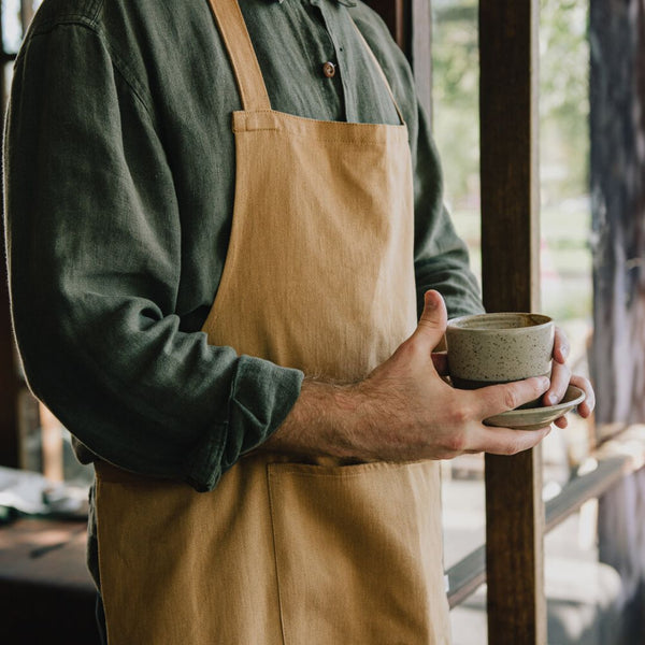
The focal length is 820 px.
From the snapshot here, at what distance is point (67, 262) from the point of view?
0.86m

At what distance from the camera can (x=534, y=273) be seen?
136 centimetres

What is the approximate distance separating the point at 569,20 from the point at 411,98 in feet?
7.75

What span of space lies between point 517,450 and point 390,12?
2.88 ft

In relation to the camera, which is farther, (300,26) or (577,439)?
(577,439)

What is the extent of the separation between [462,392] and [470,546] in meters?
0.95

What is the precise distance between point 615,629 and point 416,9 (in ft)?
7.68

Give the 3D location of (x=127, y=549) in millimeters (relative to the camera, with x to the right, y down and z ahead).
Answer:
(-237, 277, 1003)

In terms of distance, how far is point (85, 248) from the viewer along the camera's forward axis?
0.87 metres

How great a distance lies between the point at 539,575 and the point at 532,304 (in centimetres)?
47

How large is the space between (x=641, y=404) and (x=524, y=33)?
2103 millimetres

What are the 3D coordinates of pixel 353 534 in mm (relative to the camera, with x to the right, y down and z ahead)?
(39, 272, 1055)

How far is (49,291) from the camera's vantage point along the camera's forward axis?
86 centimetres

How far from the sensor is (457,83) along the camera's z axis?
4.04 m

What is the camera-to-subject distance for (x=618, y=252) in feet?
10.0

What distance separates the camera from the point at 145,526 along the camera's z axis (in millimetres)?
997

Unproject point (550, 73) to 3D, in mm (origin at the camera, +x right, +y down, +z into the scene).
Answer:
(1126, -1226, 4062)

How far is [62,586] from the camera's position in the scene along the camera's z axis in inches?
83.1

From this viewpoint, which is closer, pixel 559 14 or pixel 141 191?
pixel 141 191

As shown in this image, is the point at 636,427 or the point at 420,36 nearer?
the point at 420,36

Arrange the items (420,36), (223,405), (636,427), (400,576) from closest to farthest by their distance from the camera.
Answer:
(223,405) → (400,576) → (420,36) → (636,427)

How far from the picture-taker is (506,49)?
135cm

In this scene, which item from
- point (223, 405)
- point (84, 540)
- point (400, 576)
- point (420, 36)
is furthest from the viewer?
point (84, 540)
